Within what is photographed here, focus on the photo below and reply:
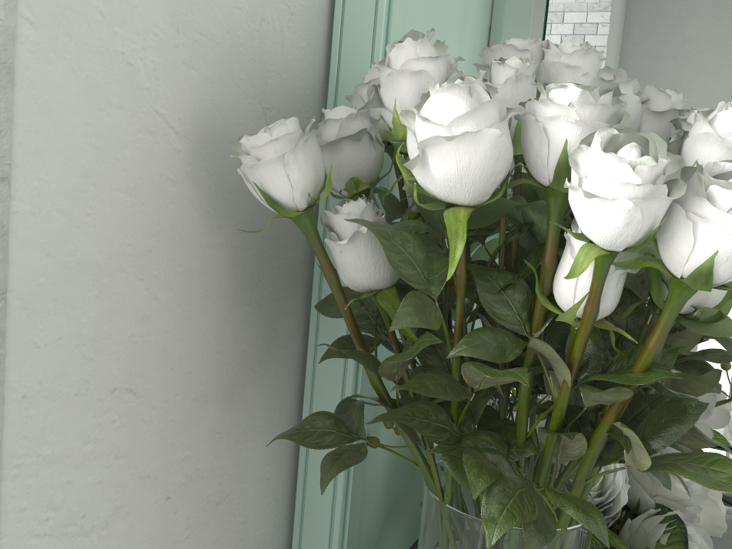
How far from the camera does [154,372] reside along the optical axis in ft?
1.55

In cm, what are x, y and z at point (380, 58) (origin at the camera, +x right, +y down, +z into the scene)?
(1, -20, 62)

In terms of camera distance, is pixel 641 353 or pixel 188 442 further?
pixel 188 442

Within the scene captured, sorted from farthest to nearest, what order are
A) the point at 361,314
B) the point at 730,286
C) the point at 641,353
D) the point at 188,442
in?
the point at 361,314 > the point at 188,442 > the point at 641,353 > the point at 730,286

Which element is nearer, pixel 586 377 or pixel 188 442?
pixel 586 377

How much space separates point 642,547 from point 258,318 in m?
0.41

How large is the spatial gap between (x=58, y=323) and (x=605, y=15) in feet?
2.79

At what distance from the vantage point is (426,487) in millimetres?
533

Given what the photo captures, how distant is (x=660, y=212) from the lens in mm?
324

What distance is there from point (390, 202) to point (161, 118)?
0.19 metres

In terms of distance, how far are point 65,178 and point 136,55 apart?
0.30 ft

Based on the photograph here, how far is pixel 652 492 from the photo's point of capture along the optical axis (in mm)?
702

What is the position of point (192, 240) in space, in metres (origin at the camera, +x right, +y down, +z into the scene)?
(-0.13, -0.02, 0.49)

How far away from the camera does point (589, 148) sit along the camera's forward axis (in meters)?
0.33

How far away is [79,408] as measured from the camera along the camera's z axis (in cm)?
41

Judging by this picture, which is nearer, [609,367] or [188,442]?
[609,367]

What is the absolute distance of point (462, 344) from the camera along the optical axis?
406 mm

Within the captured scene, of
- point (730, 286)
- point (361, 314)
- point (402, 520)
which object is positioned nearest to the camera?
point (730, 286)

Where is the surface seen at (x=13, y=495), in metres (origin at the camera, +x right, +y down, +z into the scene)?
(-0.19, 0.12, 0.37)

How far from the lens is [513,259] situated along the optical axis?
20.0 inches

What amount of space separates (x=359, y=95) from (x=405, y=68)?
0.54ft

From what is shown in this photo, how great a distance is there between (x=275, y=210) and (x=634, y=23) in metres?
0.72

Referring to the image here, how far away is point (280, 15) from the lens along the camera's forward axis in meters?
0.56
